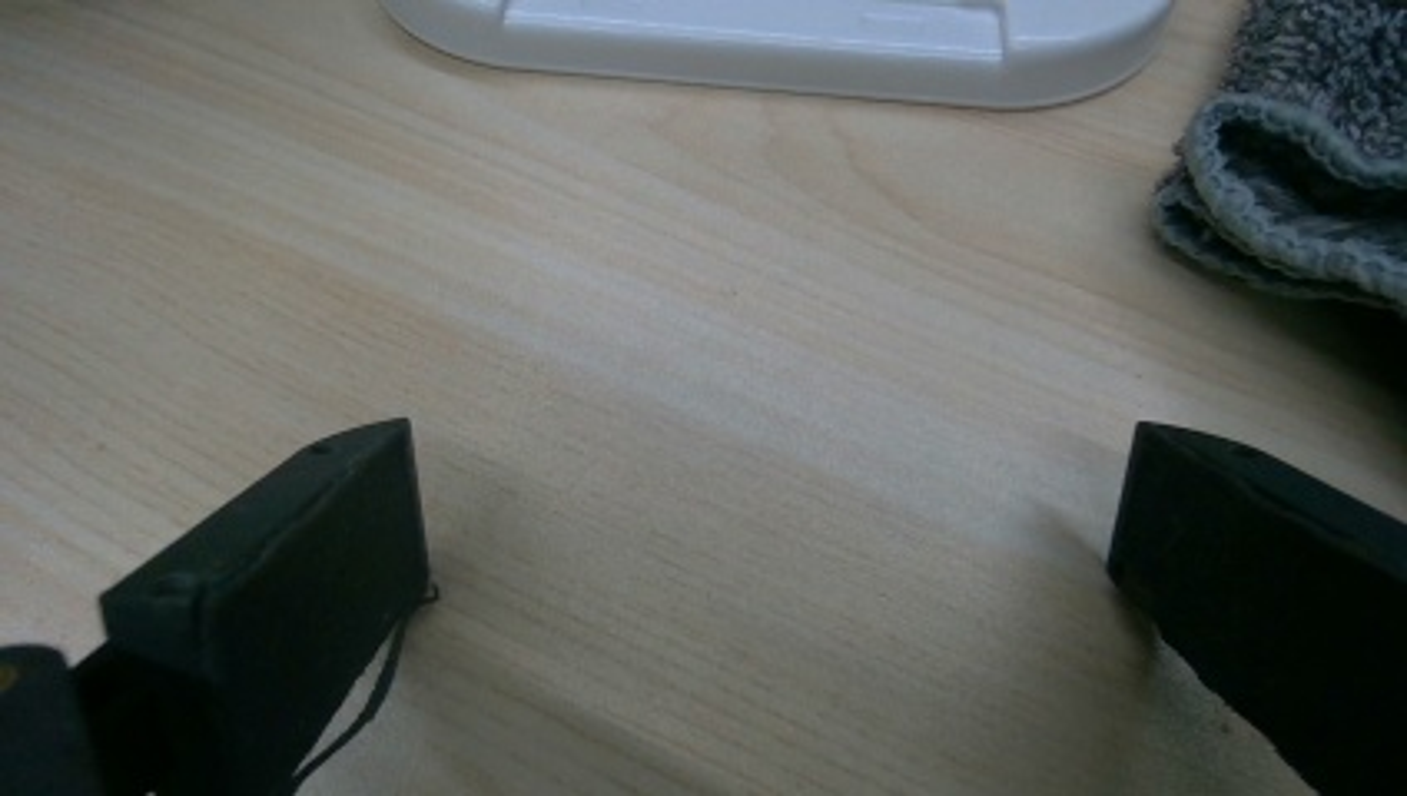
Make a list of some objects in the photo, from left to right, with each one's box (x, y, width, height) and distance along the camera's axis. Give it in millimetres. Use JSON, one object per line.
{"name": "white plastic tray", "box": [382, 0, 789, 106], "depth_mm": 130}
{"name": "gray towel", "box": [1155, 0, 252, 315], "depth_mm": 102}

